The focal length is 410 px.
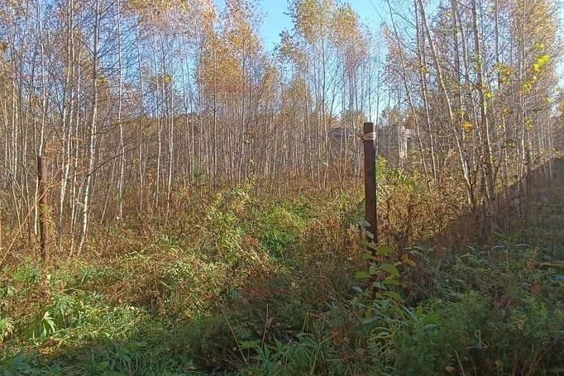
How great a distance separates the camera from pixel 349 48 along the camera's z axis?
1414 cm

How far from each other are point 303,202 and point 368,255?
189 inches

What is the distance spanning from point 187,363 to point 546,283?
2.20 m

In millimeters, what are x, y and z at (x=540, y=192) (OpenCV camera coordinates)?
(5407, 58, 9058)

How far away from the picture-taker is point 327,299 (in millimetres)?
3203

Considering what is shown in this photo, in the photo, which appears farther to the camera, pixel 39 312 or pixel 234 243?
pixel 234 243

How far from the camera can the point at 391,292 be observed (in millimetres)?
2451

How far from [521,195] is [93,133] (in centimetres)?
533

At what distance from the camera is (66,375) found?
7.73 feet

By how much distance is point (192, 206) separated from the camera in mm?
6584

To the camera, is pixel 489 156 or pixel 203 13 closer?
pixel 489 156

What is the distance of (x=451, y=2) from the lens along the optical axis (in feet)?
18.6

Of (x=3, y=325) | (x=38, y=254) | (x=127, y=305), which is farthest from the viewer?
(x=38, y=254)

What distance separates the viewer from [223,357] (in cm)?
265

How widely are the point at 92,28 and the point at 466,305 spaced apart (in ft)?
18.4

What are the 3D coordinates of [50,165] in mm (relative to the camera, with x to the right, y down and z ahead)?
(-3528, -340, 5885)

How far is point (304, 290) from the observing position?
3266 millimetres

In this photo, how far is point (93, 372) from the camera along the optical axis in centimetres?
246

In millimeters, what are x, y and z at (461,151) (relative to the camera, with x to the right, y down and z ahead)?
(2085, -441, 4943)

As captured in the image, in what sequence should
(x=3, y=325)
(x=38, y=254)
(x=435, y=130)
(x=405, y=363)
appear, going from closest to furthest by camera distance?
(x=405, y=363)
(x=3, y=325)
(x=38, y=254)
(x=435, y=130)

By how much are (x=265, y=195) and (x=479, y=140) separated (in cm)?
401

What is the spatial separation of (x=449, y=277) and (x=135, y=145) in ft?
20.4

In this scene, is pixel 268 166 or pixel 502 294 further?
pixel 268 166
